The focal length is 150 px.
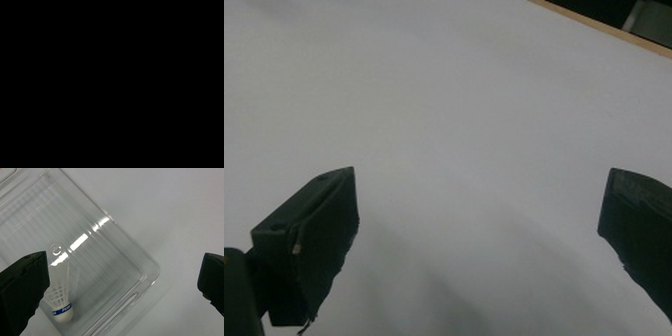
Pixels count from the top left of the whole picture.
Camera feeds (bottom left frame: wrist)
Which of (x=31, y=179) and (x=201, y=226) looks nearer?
(x=201, y=226)

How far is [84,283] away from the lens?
230 millimetres

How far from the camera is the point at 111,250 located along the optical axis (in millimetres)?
239

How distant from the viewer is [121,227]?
24.5cm

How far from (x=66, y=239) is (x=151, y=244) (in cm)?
13.5

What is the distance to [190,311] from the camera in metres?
0.219

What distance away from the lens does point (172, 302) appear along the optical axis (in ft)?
0.728

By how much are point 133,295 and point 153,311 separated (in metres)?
0.036

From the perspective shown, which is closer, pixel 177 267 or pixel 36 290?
pixel 36 290

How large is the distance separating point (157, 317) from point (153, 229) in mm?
133

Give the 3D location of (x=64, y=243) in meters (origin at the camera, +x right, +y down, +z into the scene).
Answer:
(-0.076, -0.014, 0.242)

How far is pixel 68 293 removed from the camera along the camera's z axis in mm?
227

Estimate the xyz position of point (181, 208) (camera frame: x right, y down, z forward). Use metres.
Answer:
(0.113, -0.070, 0.250)

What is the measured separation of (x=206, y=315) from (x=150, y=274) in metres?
0.097

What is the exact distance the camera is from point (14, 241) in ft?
0.799

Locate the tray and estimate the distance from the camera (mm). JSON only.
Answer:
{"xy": [143, 273], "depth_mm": 231}

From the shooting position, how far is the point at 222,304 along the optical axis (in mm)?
74
